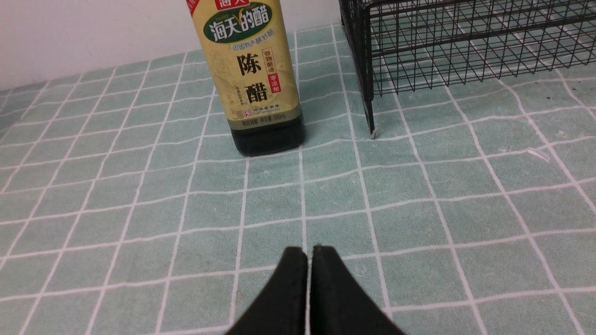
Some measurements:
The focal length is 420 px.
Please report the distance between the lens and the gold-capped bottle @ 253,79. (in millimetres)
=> 353 millimetres.
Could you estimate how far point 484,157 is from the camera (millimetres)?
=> 364 millimetres from the camera.
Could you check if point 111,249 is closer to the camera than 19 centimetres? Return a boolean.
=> False
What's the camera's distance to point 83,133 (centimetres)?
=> Point 83,133 sits about 50.2 centimetres away.
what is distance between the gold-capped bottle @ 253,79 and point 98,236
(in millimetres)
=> Just about 194 millimetres.
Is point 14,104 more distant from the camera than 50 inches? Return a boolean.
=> False
